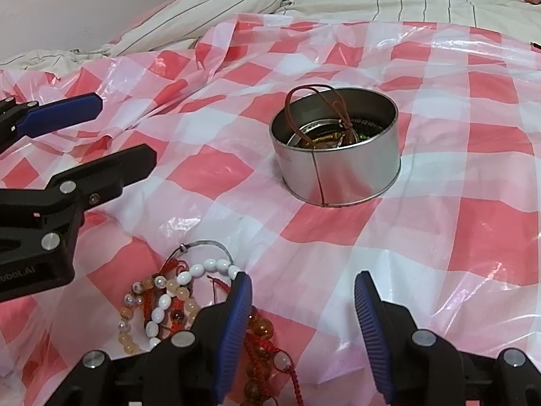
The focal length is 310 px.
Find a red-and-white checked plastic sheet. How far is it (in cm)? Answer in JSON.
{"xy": [526, 221], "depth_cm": 15.2}
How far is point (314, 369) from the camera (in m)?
0.133
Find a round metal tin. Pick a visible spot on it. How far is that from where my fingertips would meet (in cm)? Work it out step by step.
Where the fingertips would meet: pixel (306, 291), depth ~ 12.9 cm
Round metal tin: pixel (352, 176), depth ~ 20.4 cm
Ahead = object depth - fingertip depth = 20.4 - 12.9 = 7.5 cm
Right of the fingertips ~ 3.1 cm
Down from the fingertips ~ -5.7 cm
Total distance = sqrt(ahead**2 + right**2 + down**2) = sqrt(7.5**2 + 3.1**2 + (-5.7)**2) = 9.9 cm
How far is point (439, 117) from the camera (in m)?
0.259
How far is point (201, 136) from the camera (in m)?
0.278
